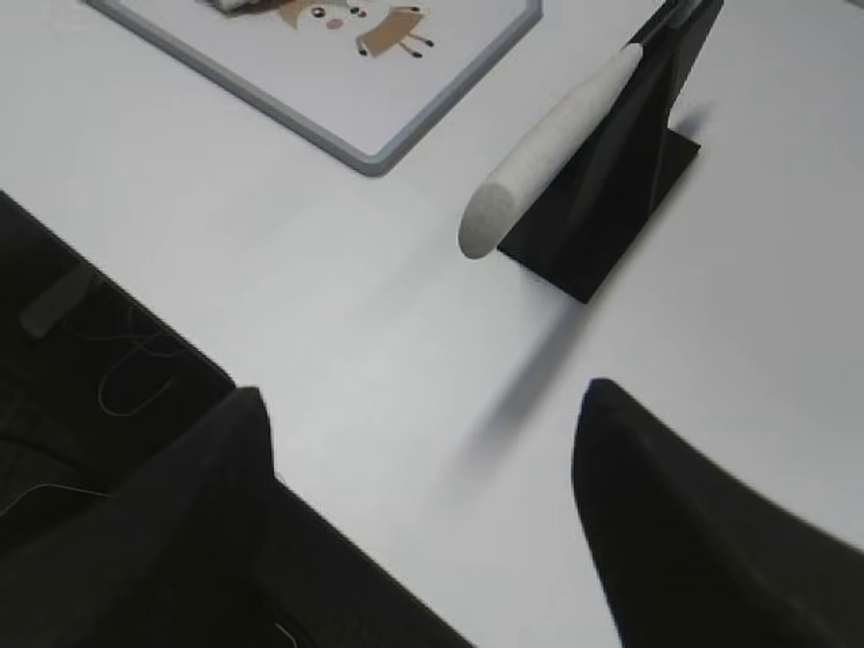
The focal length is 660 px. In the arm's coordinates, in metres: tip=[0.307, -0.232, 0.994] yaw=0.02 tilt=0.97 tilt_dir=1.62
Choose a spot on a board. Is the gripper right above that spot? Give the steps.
Board: pixel (358, 74)
Going straight down, the gripper lands at: (440, 601)
Gap right in the picture ~ -0.049 m
Gap up in the picture ~ 0.334 m
Picture right, in the arm's axes = (cos(yaw), sin(yaw)) = (cos(0.02), sin(0.02)) = (1.000, 0.020)
Picture up, in the arm's axes = (-sin(yaw), cos(yaw)) = (-0.020, 1.000)
Move = gap right * picture right + gap up * picture up = -0.049 * (1.000, 0.020) + 0.334 * (-0.020, 1.000) = (-0.056, 0.333) m
New position = tip + move = (0.307, -0.232) + (-0.056, 0.333) = (0.251, 0.101) m
Distance to move = sqrt((-0.056)**2 + 0.333**2) = 0.338 m
Lined up (within 0.02 m)? 0.338 >= 0.02, so no
